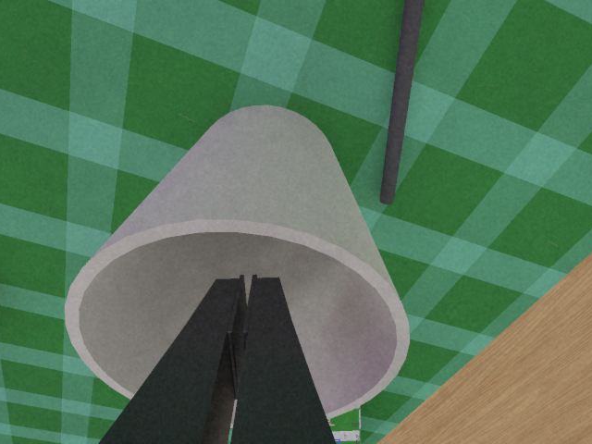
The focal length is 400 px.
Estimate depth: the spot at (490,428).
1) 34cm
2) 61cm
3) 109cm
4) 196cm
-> 4
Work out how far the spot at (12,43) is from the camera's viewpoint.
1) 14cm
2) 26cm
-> 1
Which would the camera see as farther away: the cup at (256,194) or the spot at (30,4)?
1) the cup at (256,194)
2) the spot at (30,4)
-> 2
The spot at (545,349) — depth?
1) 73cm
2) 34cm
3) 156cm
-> 3
